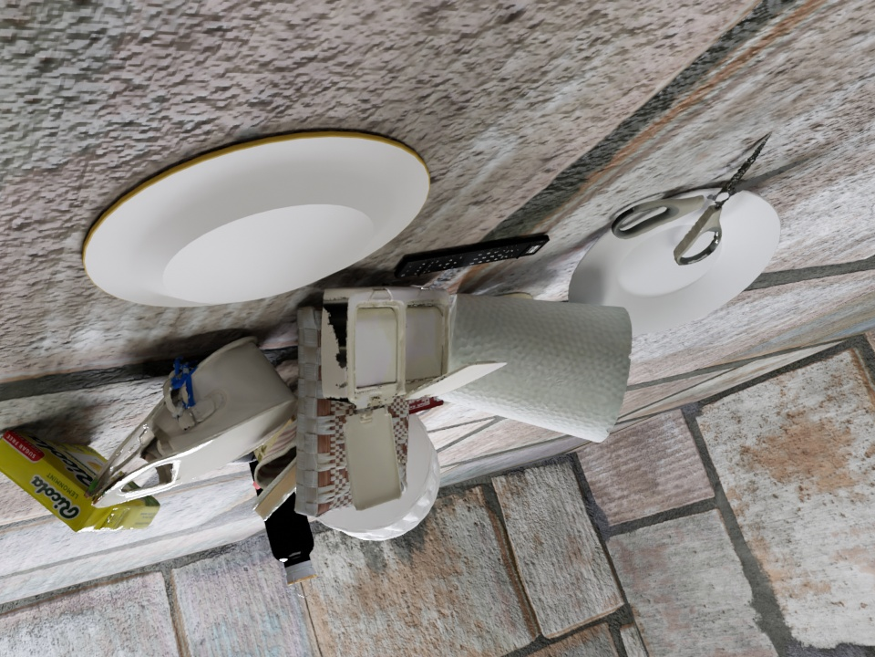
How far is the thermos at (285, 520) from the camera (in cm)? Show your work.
Opposite edges: (272, 462), (302, 581)
True span across the line of sight ≈ 17.4 cm
Span in pixels = √((302 - 272)² + (581 - 462)²) = 123 px
Focal length ≈ 840 px
Depth = focal length · true span / span in pixels = 840 · 17.4 / 123 = 118.8 cm
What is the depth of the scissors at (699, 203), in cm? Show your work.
Opposite edges: (610, 227), (766, 143)
True span across the line of sight ≈ 15.5 cm
Span in pixels = √((766 - 610)² + (227 - 143)²) = 177 px
Depth = focal length · true span / span in pixels = 840 · 15.5 / 177 = 73.6 cm
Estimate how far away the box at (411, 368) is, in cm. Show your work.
Opposite edges: (368, 287), (368, 507)
True span across the line of sight ≈ 18.3 cm
Span in pixels = 507 - 287 = 220 px
Depth = focal length · true span / span in pixels = 840 · 18.3 / 220 = 69.9 cm
